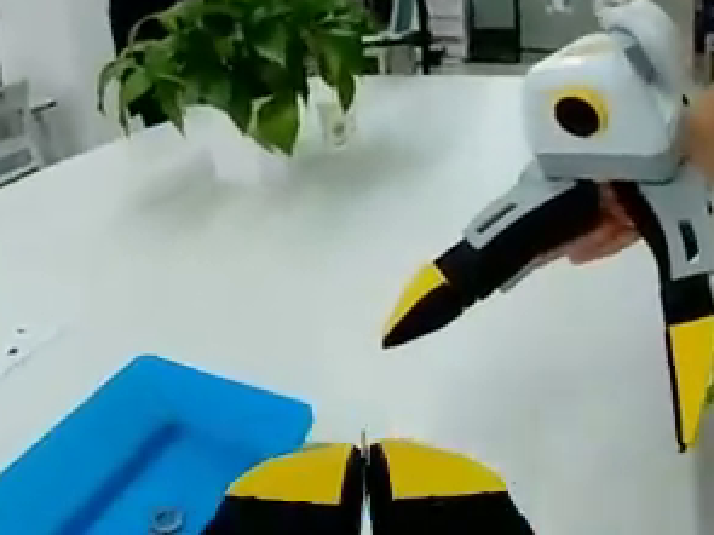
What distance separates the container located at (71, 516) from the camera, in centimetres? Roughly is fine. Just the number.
23

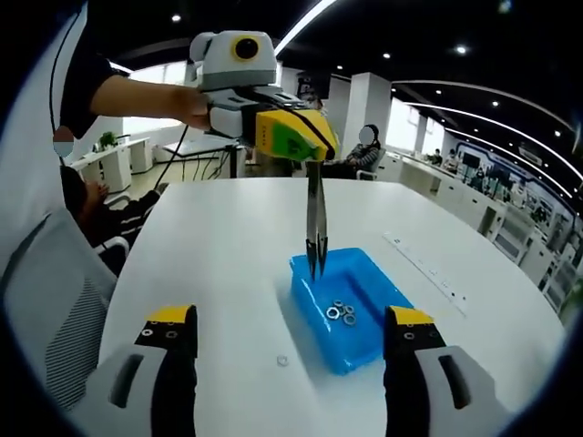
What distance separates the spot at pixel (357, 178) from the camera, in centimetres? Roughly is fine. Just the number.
198

